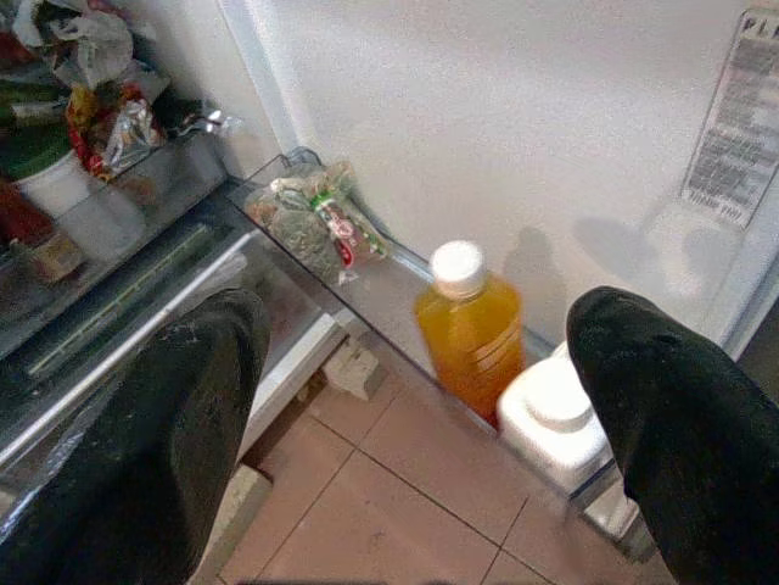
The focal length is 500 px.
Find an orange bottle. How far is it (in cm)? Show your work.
Pixel: (469, 327)
Edge pixels: (421, 337), (521, 328)
Size in the image = sqrt((521 - 421)**2 + (337 - 328)**2) = 100 px
Physical size ~ 6.3 cm
Depth = focal length * physical size / size in the image = 500 * 6.3 / 100 = 31.5 cm
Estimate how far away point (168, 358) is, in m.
0.070
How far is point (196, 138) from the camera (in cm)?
71.7
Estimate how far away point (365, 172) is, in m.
0.560
